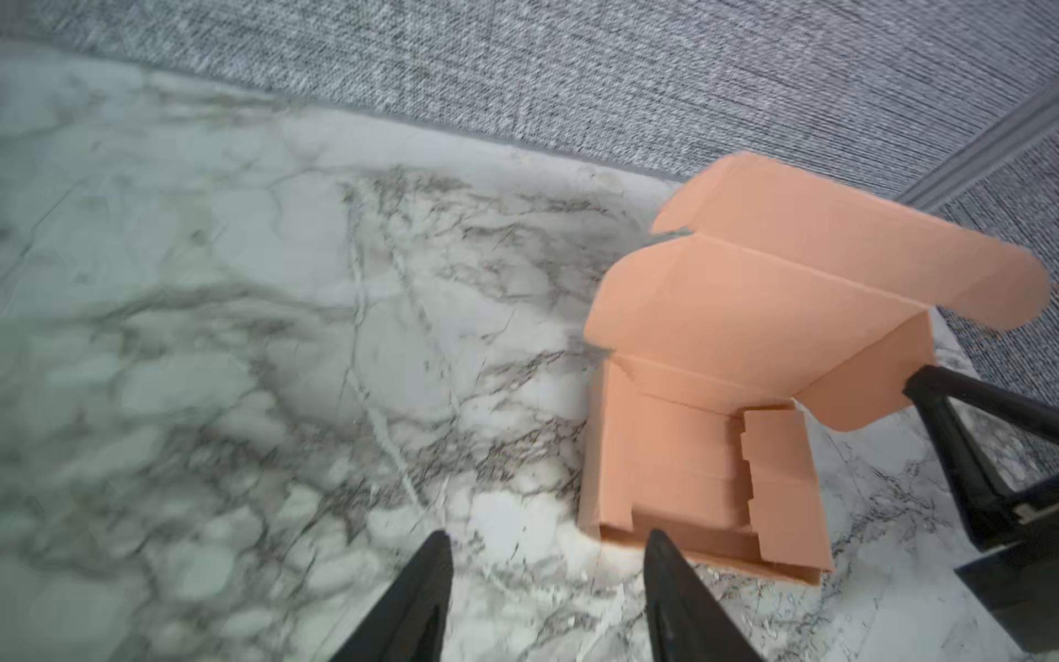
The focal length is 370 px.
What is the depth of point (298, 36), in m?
0.322
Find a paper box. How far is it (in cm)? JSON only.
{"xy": [759, 313], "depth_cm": 22.1}
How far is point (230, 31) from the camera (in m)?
0.312
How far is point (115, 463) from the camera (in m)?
0.188
